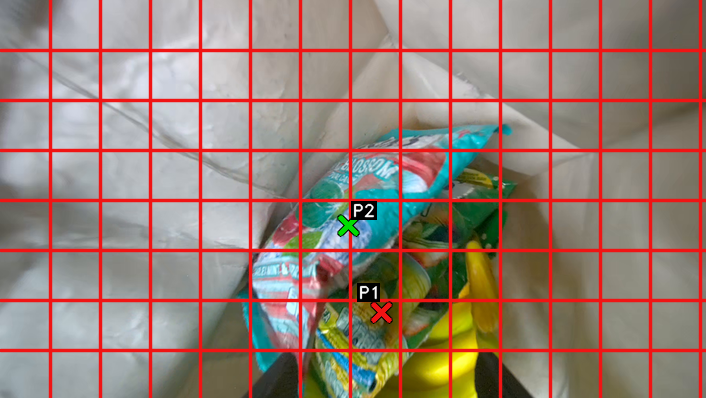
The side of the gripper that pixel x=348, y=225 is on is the left.
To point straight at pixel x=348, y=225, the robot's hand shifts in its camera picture up.
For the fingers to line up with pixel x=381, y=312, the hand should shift 2 mm to the left.
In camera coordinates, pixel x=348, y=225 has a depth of 121 mm.
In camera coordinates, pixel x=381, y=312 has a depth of 148 mm.
